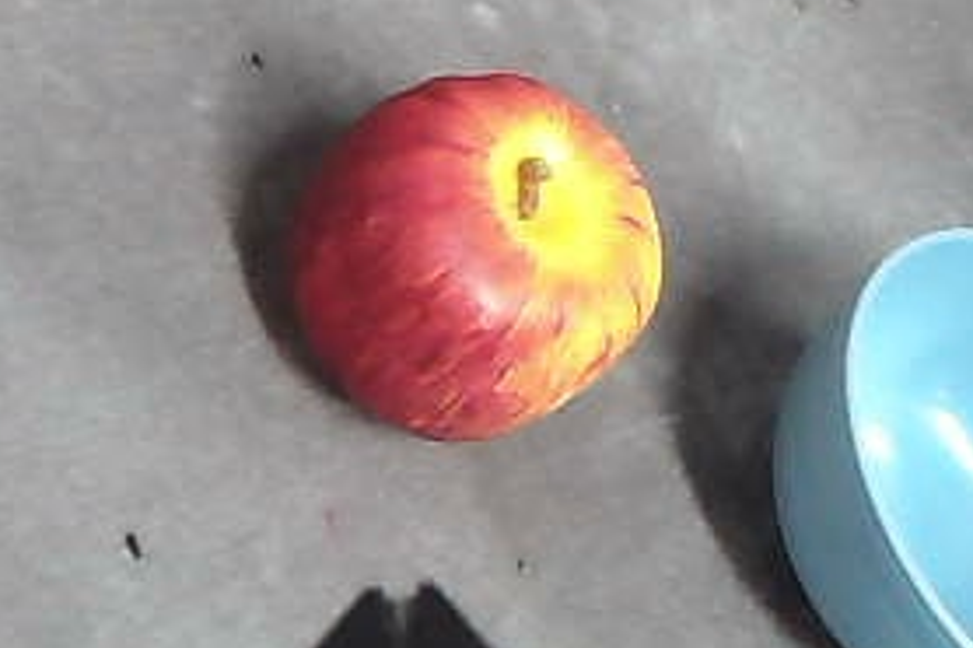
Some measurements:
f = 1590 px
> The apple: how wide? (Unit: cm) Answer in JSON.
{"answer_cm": 7.6}
